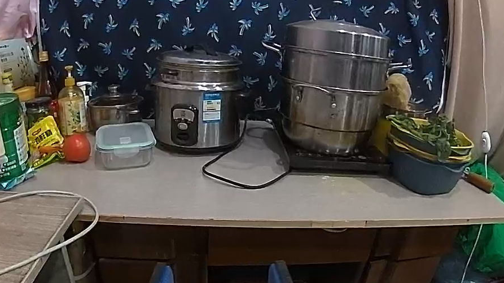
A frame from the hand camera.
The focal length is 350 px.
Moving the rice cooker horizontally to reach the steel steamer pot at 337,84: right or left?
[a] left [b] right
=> [b] right
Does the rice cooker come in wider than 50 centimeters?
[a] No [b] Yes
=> [a] No
